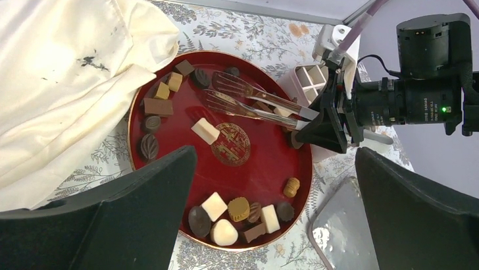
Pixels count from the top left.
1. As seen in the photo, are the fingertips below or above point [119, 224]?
above
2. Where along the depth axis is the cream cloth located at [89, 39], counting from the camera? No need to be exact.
32 cm
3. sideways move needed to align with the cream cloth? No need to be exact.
21 cm left
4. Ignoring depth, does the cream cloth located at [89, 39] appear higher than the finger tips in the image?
yes
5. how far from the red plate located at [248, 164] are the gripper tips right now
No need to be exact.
30 cm
